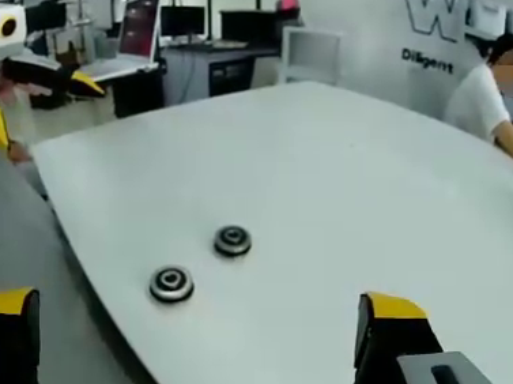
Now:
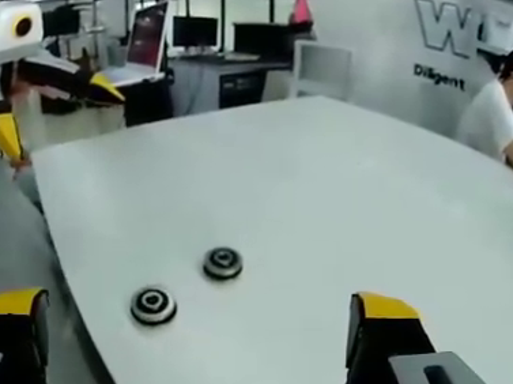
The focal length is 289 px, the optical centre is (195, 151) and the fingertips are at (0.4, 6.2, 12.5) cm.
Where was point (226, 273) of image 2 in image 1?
[236, 250]
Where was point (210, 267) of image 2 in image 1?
[220, 245]
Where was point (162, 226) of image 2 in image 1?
[170, 209]
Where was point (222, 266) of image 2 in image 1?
[232, 243]
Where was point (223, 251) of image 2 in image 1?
[233, 229]
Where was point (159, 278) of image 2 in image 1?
[175, 258]
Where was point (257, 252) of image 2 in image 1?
[263, 231]
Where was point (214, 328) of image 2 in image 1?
[230, 303]
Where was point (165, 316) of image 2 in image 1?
[184, 293]
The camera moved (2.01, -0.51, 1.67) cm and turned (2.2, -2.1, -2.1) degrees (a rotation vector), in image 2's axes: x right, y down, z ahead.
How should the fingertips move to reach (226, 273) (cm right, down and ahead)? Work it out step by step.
Same point in image 1: (236, 250)
Lens distortion: small
Without the rotation = (236, 250) rotated by (-2.2, 2.1, 2.1) degrees = (244, 265)
Disparity in x = 244 - 226 = 18 px
Pixels from centre = 244 - 195 = 49 px
Depth = (focal length * move right - pixels from centre * move ahead) / disparity = (289 * 2.01 - 49 * 1.67) / 18 = (580.89 - 81.83) / 18 = 499.06 / 18 = 27.7 cm
Right of the camera: about 3.2 cm
Down from the camera: about 12.4 cm
From the fingertips = (right, down, depth) - fingertips = (3.2, 12.4, 27.7) - (0.4, 6.2, 12.5) = (2.8, 6.2, 15.2) cm
Would the fingertips close on that exact spot? no
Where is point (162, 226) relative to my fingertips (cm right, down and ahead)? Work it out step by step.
Same point in image 1: (170, 209)
Lens distortion: small
Without the rotation = (170, 209) rotated by (-2.2, 2.1, 2.1) degrees = (178, 220)
Disparity in x = 178 - 162 = 16 px
Pixels from centre = 178 - 195 = -17 px
Depth = (focal length * move right - pixels from centre * move ahead) / disparity = (289 * 2.01 - (-17) * 1.67) / 16 = (580.89 - (-28.39)) / 16 = 609.28 / 16 = 38.1 cm
Right of the camera: about -4.5 cm
Down from the camera: about 10.1 cm
From the fingertips = (right, down, depth) - fingertips = (-4.5, 10.1, 38.1) - (0.4, 6.2, 12.5) = (-4.9, 3.9, 25.6) cm
Would the fingertips close on that exact spot? no
